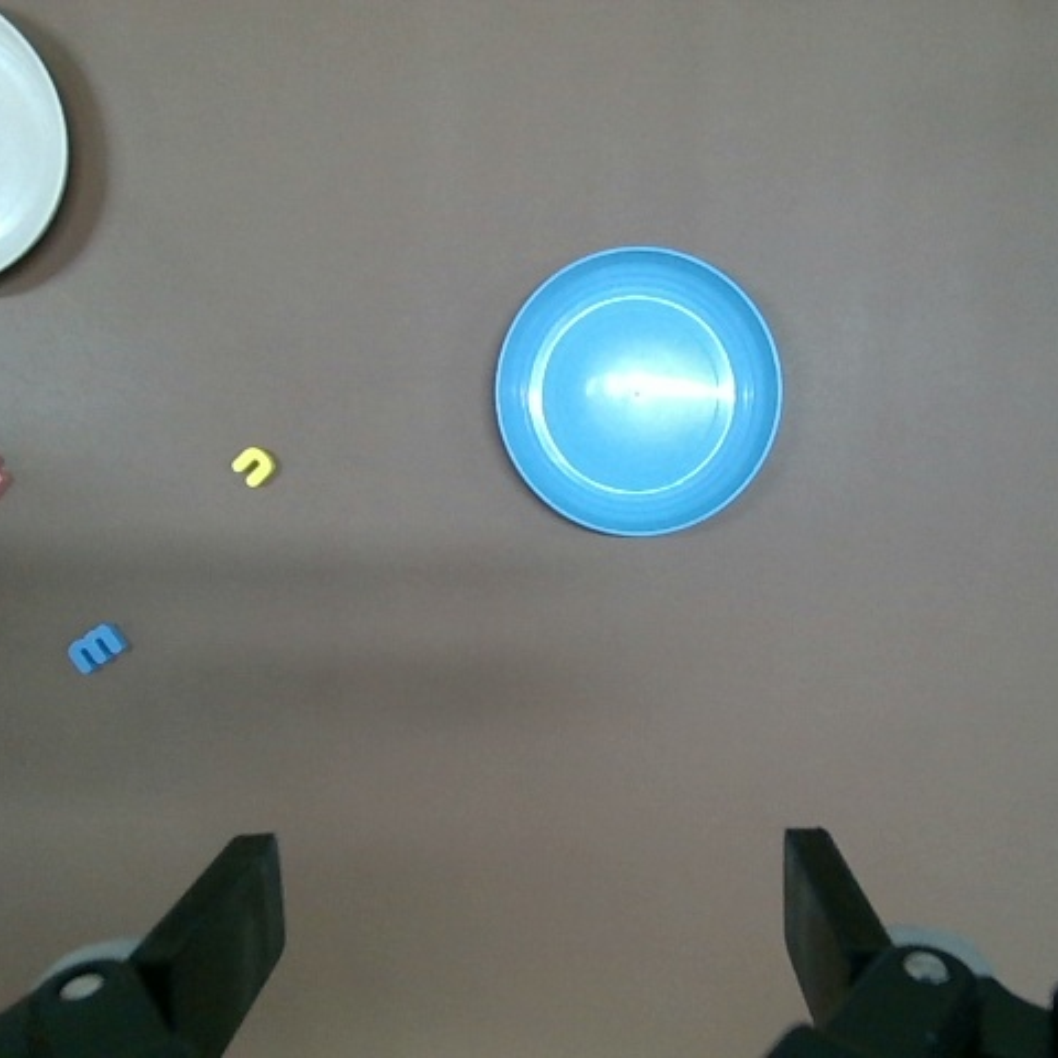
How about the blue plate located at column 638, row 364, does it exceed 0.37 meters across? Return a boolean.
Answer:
false
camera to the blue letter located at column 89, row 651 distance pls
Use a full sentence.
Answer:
The distance between the lens and the blue letter located at column 89, row 651 is 0.615 meters.
